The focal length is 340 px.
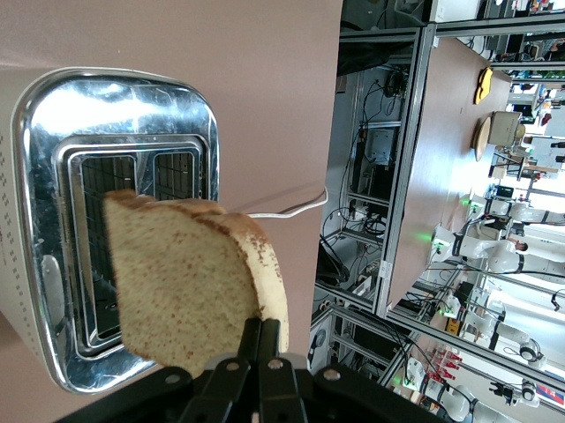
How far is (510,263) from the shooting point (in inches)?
68.17

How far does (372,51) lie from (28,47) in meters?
1.336

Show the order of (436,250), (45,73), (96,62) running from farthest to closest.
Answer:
1. (436,250)
2. (96,62)
3. (45,73)

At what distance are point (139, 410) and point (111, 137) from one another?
18.5 cm

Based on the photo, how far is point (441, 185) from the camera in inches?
68.96

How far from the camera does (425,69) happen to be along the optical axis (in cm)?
118.7

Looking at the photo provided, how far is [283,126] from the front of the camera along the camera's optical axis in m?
0.646

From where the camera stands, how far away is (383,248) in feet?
4.748

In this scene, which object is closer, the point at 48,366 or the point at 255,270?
the point at 255,270

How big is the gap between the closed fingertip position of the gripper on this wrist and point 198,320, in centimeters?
3.7

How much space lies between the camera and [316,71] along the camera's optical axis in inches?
26.87

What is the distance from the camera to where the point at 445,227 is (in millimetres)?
2071

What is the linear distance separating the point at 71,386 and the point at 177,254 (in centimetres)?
16.7

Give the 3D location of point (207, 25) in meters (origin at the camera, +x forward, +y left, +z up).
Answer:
(0.466, 0.105, 0.258)

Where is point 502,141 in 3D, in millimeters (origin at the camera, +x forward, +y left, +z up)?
(2375, -1531, 503)

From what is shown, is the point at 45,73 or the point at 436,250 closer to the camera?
the point at 45,73

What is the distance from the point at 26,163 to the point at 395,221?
1.336 m

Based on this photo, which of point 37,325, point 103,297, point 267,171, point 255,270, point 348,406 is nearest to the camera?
point 348,406

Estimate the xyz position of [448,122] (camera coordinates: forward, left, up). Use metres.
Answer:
(1.544, -0.743, 0.414)

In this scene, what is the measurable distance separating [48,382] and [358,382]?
1.532ft

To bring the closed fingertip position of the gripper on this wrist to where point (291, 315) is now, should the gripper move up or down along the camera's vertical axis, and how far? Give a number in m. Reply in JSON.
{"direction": "down", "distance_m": 0.193}

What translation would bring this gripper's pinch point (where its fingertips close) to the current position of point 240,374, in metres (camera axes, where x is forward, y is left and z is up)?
(-0.053, 0.004, 0.007)

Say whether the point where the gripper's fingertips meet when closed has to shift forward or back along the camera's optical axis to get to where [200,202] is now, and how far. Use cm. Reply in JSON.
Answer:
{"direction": "forward", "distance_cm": 3.2}

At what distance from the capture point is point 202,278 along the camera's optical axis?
0.564ft

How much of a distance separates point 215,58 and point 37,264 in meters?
0.380

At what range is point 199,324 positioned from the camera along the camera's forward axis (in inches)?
7.01
